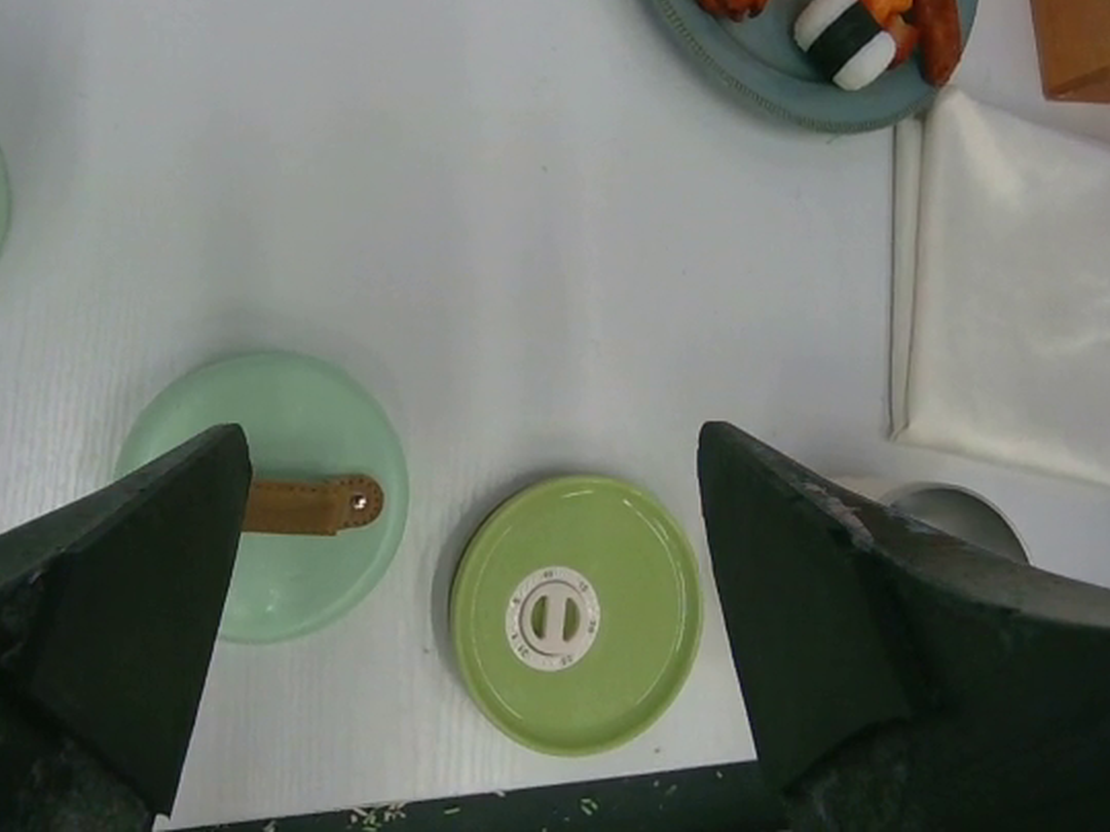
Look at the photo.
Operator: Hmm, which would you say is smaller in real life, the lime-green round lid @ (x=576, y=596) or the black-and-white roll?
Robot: The black-and-white roll
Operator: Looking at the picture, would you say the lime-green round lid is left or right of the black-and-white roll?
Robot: Left
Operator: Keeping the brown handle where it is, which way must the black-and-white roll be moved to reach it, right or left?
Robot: Left
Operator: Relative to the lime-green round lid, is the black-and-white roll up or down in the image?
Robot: Up
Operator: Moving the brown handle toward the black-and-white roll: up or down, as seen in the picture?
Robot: Up
